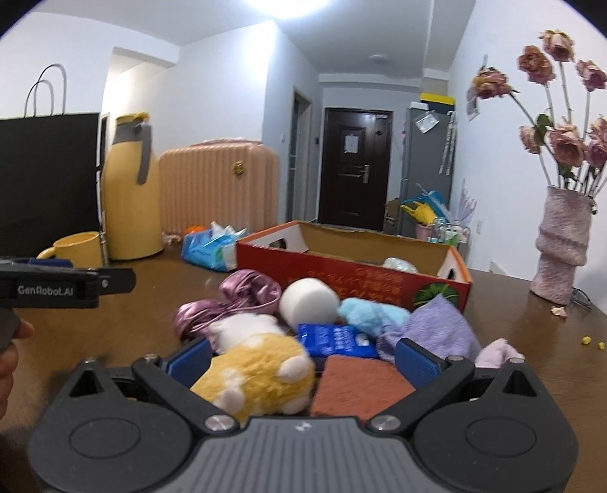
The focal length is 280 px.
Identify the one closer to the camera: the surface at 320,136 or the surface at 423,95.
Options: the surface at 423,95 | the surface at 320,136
the surface at 423,95
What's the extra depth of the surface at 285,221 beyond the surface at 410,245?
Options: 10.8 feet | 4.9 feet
10.8 feet
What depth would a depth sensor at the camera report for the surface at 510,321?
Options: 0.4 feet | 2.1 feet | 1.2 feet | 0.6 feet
1.2 feet
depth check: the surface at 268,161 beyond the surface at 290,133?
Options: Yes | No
No
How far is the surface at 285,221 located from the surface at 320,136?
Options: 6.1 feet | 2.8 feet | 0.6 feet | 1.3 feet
6.1 feet
